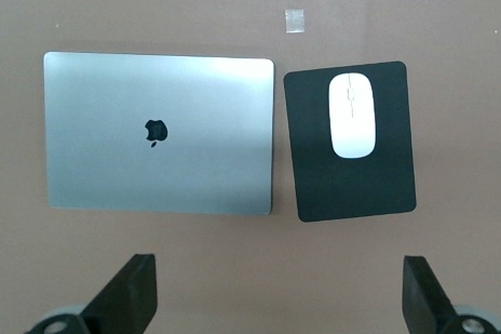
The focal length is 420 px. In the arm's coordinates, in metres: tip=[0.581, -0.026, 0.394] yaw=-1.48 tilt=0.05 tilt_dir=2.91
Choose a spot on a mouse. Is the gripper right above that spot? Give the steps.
Mouse: pixel (352, 110)
Spot straight below the gripper: (303, 114)
Gap right in the picture ≈ 0.066 m
Gap up in the picture ≈ 0.004 m
Picture right, in the arm's axes = (cos(yaw), sin(yaw)) = (cos(-1.48), sin(-1.48)) = (0.091, -0.996)
Picture up, in the arm's axes = (-sin(yaw), cos(yaw)) = (0.996, 0.091)
Move = gap right × picture right + gap up × picture up = 0.066 × (0.091, -0.996) + 0.004 × (0.996, 0.091) = (0.010, -0.065) m
Goal = tip + move = (0.581, -0.026) + (0.010, -0.065) = (0.591, -0.091) m
Length of the move = √(0.010² + (-0.065)²) = 0.066 m
Lined up (within 0.02 m)? 0.066 ≥ 0.02, so no
